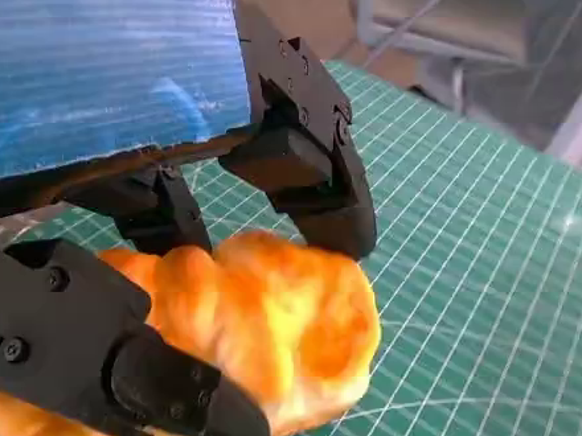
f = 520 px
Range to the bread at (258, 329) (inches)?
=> 4.9
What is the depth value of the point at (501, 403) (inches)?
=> 7.0
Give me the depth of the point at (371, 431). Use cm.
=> 16.0
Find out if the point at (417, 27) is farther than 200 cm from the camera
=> nope
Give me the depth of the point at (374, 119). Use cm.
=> 30.5
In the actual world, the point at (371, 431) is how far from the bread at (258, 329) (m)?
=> 0.063
